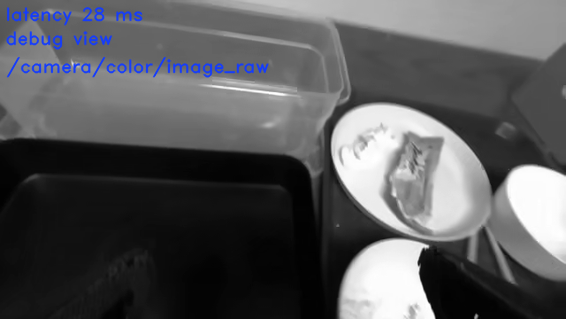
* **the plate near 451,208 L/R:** right
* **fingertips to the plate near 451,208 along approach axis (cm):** 18.8
